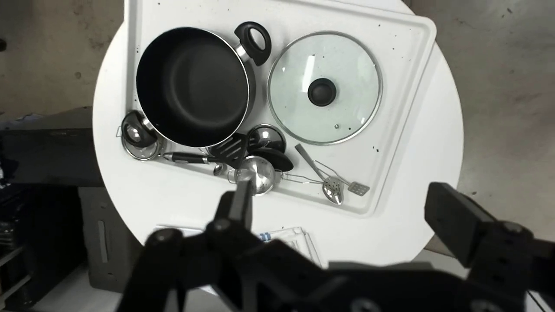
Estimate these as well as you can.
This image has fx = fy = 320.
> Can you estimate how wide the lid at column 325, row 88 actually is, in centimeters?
Just about 24.9 centimeters.
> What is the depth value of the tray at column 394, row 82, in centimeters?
Around 66.6 centimeters.
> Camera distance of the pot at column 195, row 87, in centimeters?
That's 75.7 centimeters.
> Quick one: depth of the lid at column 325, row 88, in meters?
I'd say 0.640 meters.
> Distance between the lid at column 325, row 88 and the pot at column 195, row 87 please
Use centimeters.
I'd say 31.6 centimeters.
